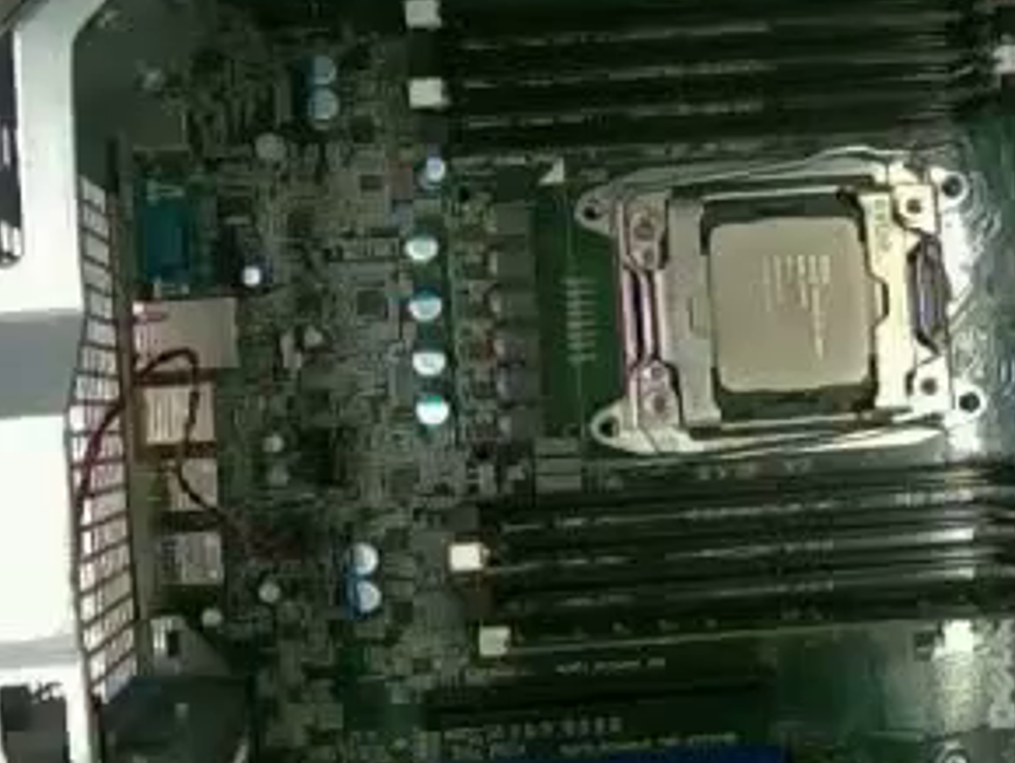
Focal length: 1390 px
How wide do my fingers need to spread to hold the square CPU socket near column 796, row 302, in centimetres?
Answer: Somewhere near 4.1 cm.
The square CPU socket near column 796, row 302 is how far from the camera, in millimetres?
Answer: Close to 351 mm.
